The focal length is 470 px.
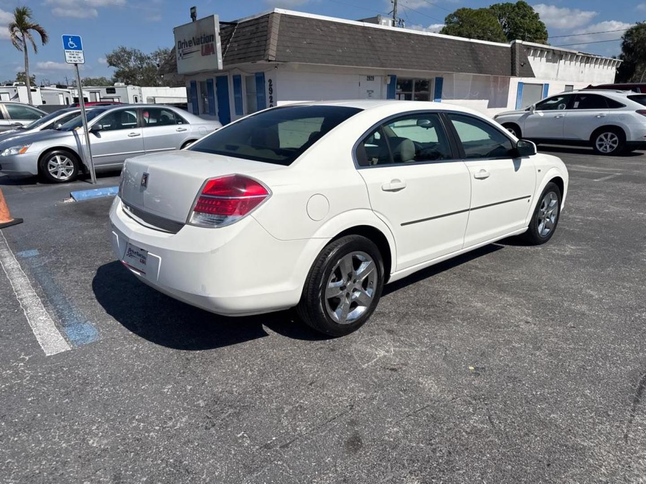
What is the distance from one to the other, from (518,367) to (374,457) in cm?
122

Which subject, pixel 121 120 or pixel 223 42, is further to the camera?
pixel 223 42

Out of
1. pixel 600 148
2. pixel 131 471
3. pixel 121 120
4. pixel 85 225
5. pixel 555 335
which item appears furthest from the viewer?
pixel 600 148

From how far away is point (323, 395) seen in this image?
264 centimetres

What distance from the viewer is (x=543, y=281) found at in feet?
14.1

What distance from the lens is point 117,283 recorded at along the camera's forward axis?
4.17m

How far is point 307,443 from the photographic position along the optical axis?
227cm

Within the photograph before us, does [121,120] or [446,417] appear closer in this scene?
[446,417]

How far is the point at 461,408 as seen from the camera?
253 cm

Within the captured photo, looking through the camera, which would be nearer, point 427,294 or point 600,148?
point 427,294

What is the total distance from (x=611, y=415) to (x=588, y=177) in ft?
29.0

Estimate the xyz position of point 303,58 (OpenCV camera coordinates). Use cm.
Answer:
(-55, -520, 1341)

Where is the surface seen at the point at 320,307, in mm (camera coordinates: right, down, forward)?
(-19, 418, 3000)

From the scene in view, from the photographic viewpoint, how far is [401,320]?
3.53m

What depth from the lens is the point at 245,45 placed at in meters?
13.9

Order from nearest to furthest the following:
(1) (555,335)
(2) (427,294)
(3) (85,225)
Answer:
1. (1) (555,335)
2. (2) (427,294)
3. (3) (85,225)

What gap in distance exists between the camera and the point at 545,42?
5403cm

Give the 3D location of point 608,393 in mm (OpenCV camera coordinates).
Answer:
(1604, 851, 2652)

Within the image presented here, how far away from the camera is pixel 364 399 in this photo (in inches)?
102

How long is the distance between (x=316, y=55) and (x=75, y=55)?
6988 mm

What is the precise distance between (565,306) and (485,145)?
1532 millimetres

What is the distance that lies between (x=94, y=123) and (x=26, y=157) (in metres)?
1.38

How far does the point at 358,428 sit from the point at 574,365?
150 cm
